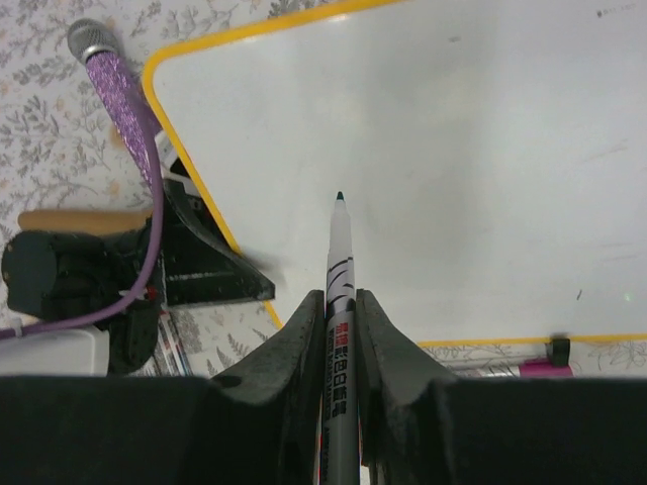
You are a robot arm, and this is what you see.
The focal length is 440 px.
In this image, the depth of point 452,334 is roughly 36.2 cm.
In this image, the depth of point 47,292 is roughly 33.0 cm.
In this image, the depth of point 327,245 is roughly 31.4 cm.
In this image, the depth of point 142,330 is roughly 41.1 cm.
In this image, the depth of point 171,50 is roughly 23.7 cm.
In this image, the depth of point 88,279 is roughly 35.4 cm.
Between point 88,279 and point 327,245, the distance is 19.6 cm.
